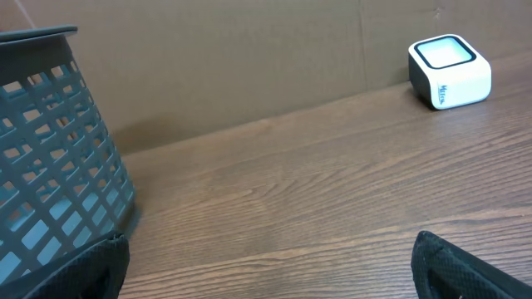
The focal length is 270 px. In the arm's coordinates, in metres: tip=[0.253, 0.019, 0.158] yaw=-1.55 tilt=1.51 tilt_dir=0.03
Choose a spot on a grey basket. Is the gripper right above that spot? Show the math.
Grey basket: pixel (67, 190)
Spot straight below the gripper: below the image
Error right in the image ≈ -0.234 m
Error up in the image ≈ 0.162 m
Image right, in the arm's axes = (cos(yaw), sin(yaw)) = (cos(-1.55), sin(-1.55)) = (0.021, -1.000)
Image up, in the arm's axes = (-sin(yaw), cos(yaw)) = (1.000, 0.021)
Move = error right × image right + error up × image up = -0.234 × (0.021, -1.000) + 0.162 × (1.000, 0.021) = (0.157, 0.237) m
Goal = tip + move = (0.253, 0.019) + (0.157, 0.237) = (0.410, 0.256) m
Length of the move = √(0.157² + 0.237²) = 0.284 m
Lined up (within 0.02 m)? 0.284 ≥ 0.02, so no
